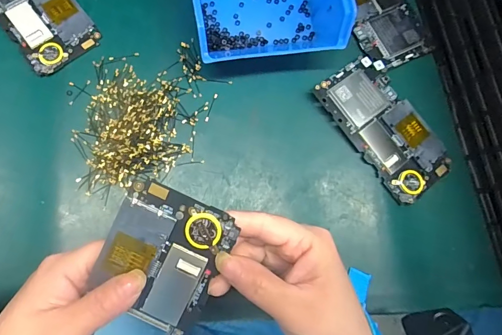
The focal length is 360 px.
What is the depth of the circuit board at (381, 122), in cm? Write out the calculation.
Edges: (339, 70), (430, 187)
True size ≈ 13.0 cm
Apparent size = sqrt((430 - 339)^2 + (187 - 70)^2) = 148 px
Distance = focal length * true size / apparent size = 360 * 13.0 / 148 = 31.6 cm
